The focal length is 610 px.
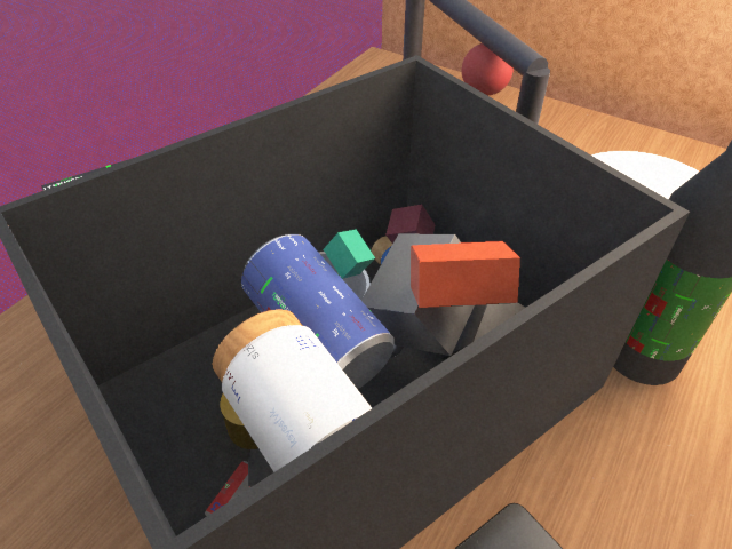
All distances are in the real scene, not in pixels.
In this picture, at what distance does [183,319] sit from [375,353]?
0.818 ft

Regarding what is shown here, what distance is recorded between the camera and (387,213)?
707 mm

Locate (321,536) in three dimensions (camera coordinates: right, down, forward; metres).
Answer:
(-0.026, 0.157, 0.363)

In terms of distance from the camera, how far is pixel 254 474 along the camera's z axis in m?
0.502

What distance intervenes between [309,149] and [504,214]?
0.647 ft

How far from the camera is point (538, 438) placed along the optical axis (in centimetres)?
55.1

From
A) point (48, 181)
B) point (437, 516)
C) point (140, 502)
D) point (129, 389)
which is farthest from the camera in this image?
point (48, 181)

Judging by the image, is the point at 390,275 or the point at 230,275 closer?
the point at 390,275

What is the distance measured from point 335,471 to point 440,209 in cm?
40.3

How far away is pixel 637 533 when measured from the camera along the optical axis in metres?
0.492

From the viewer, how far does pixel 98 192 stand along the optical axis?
1.536 feet

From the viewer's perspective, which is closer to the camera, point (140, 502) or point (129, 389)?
point (140, 502)

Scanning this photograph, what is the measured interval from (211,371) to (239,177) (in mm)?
194

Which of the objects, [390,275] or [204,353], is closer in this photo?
[390,275]

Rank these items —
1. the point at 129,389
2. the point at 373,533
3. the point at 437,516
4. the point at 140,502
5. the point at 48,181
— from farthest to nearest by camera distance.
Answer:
the point at 48,181 > the point at 129,389 > the point at 437,516 > the point at 373,533 > the point at 140,502

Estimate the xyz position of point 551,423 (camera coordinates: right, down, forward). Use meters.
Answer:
(0.168, 0.135, 0.550)

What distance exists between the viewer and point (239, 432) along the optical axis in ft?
1.707

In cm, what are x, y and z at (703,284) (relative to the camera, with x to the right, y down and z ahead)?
(27.3, 0.8, 49.0)

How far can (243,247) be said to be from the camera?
59.7 cm

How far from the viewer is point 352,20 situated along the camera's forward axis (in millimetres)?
2716

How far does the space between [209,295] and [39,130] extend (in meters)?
1.836

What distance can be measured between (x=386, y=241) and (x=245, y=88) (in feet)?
5.965

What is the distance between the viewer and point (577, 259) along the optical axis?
0.533 m
